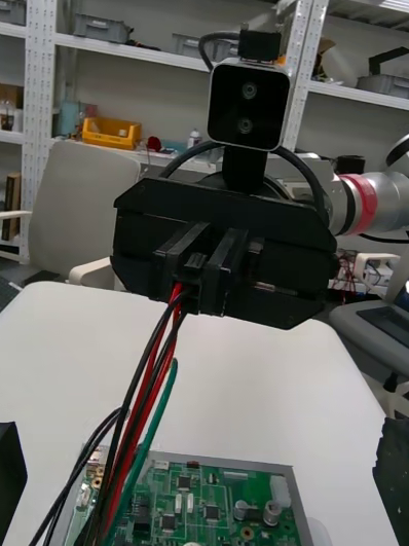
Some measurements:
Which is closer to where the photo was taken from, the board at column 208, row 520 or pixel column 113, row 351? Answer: The board at column 208, row 520.
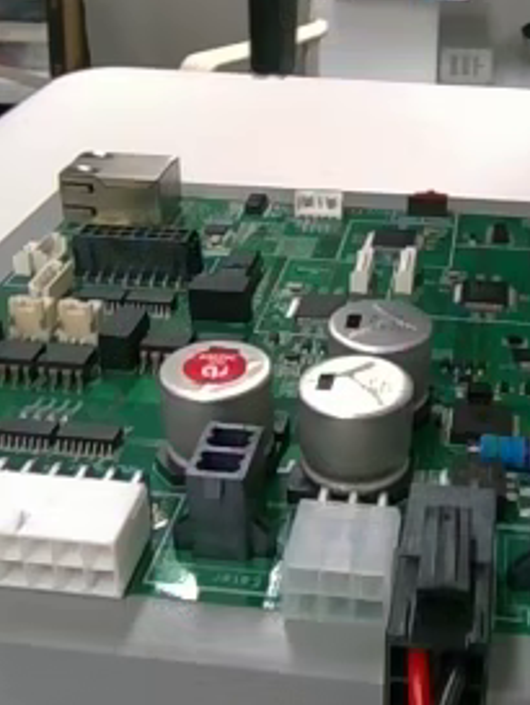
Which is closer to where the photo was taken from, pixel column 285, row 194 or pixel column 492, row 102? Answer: Pixel column 285, row 194.
